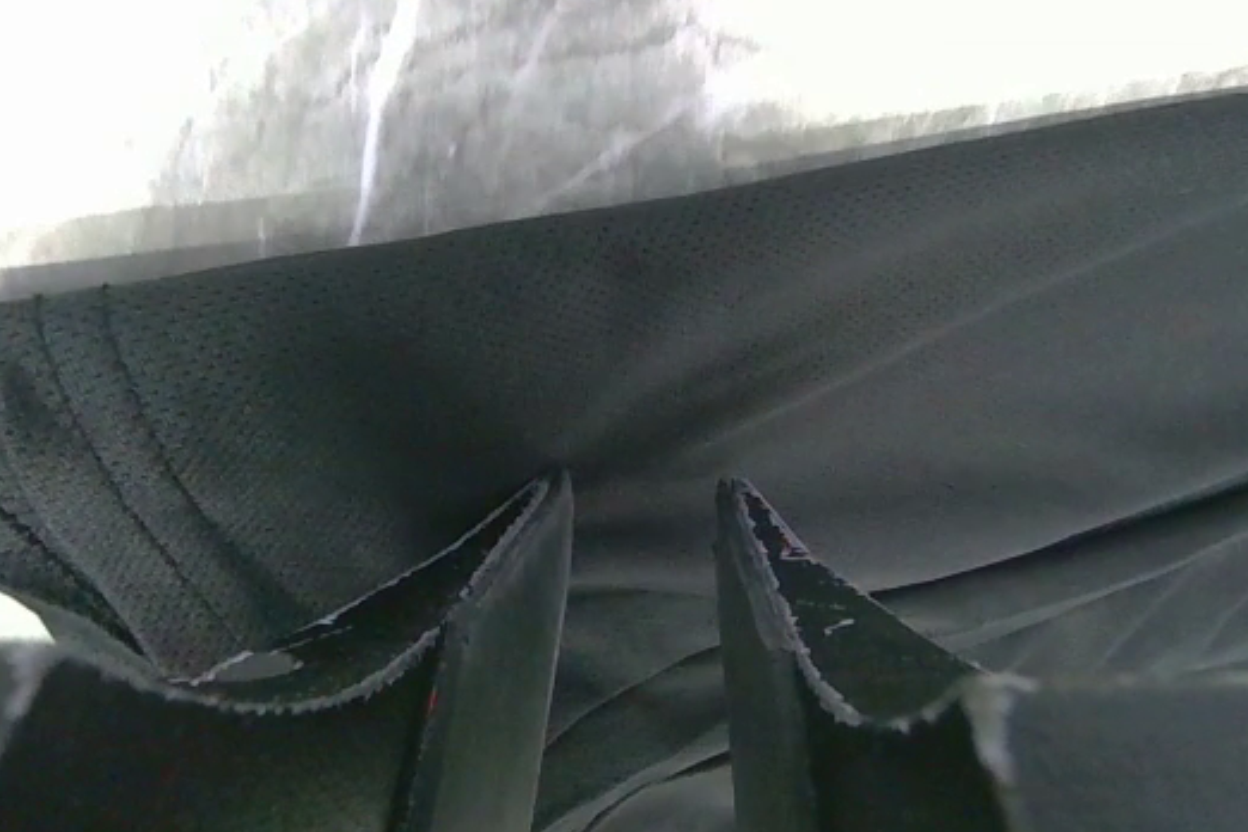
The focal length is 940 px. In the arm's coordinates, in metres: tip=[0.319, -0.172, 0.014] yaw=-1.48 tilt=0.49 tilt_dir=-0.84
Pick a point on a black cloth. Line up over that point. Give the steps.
Black cloth: at (1089, 386)
Going straight down, the gripper lands at: (627, 482)
Error right in the picture: about 0.093 m
Error up in the picture: about -0.002 m
Picture right, in the arm's axes = (cos(yaw), sin(yaw)) = (cos(-1.48), sin(-1.48)) = (0.091, -0.996)
Picture up, in the arm's axes = (-sin(yaw), cos(yaw)) = (0.996, 0.091)
Move = error right * picture right + error up * picture up = 0.093 * (0.091, -0.996) + (-0.002) * (0.996, 0.091) = (0.006, -0.093) m
Goal = tip + move = (0.319, -0.172) + (0.006, -0.093) = (0.325, -0.265) m
Length of the move = sqrt(0.006^2 + (-0.093)^2) = 0.093 m
Lined up already (within 0.02 m)? 0.093 >= 0.02, so no
